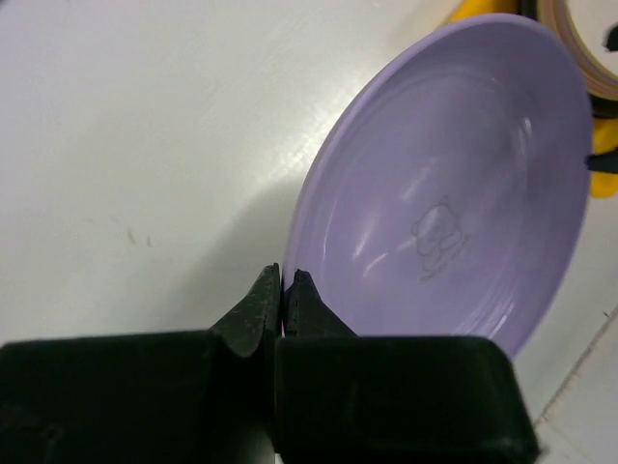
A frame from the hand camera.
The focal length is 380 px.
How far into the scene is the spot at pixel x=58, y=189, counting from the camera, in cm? Approximately 34.0 cm.
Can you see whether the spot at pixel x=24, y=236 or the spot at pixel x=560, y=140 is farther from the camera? The spot at pixel x=24, y=236.
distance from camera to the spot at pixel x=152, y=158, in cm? Approximately 35.7 cm.
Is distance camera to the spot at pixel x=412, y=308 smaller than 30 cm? Yes.
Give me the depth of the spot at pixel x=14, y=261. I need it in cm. Approximately 33.3 cm.
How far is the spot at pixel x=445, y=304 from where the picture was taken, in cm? Approximately 21.0 cm.
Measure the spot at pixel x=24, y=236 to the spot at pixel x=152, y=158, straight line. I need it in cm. Approximately 13.0 cm.
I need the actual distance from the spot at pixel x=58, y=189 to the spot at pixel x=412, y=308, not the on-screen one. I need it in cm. Approximately 32.6 cm.
